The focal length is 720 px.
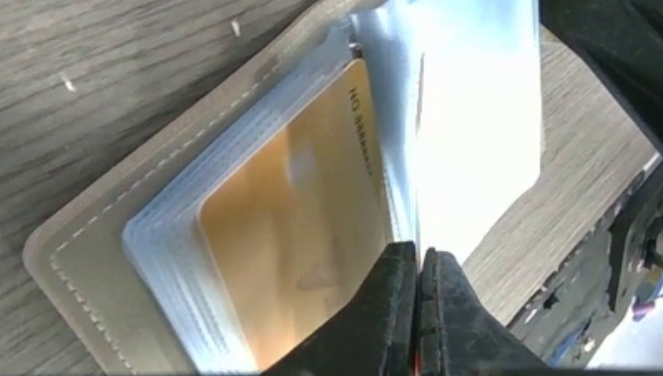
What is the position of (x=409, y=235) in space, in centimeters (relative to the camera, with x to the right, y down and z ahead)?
(2.2, 1.3, 19.4)

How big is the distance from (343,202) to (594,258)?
25.2 cm

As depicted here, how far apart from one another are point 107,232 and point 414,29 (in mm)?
84

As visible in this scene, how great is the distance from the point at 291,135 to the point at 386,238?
0.171 ft

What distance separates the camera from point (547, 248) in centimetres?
31.5

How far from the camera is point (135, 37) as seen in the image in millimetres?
126

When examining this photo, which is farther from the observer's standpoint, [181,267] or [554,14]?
[554,14]

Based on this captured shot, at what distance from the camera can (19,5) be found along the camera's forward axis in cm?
11.1

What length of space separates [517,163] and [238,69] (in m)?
0.117

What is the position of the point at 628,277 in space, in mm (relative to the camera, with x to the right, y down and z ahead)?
(176, 53, 408)

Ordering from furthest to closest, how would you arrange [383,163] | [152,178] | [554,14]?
[554,14] → [383,163] → [152,178]

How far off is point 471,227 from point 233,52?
0.109m

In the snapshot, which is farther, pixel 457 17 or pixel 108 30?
pixel 457 17

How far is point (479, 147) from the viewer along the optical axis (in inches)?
8.26

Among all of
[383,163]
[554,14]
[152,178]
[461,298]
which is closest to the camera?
[461,298]

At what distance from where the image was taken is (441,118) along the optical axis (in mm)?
192

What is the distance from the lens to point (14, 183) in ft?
0.392

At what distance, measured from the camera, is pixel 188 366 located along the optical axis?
0.531 ft

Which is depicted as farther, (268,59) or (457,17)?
(457,17)

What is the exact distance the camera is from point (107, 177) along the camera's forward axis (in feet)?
0.429

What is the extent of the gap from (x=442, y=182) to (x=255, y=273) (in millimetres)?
75

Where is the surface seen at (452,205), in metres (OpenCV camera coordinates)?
(0.036, 0.005, 0.211)

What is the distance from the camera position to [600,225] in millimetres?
364
